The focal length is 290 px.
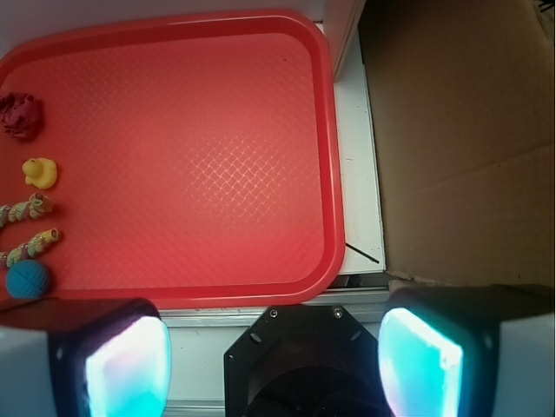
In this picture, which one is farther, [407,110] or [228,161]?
[228,161]

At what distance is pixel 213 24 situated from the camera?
309 millimetres

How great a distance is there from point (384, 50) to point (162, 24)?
0.24 m

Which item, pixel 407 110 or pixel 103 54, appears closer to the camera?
pixel 407 110

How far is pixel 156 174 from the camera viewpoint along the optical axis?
0.990 ft

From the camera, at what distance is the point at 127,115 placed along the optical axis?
0.31 m

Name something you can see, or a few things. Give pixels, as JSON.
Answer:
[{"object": "twisted rope toy", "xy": [29, 248]}]

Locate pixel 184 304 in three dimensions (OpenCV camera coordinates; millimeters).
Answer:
(-78, 91, 280)

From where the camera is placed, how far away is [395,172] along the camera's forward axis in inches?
10.27

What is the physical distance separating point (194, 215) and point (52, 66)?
0.26 metres

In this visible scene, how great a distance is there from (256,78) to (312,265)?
0.689 ft

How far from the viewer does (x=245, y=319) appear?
0.940 ft

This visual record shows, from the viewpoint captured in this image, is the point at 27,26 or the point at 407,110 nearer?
the point at 407,110

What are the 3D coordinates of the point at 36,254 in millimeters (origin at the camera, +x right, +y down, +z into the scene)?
(-239, 43, 283)

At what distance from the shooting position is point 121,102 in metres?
0.31

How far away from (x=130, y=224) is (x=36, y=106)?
173 millimetres

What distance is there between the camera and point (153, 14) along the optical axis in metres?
0.30

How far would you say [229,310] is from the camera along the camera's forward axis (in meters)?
0.29
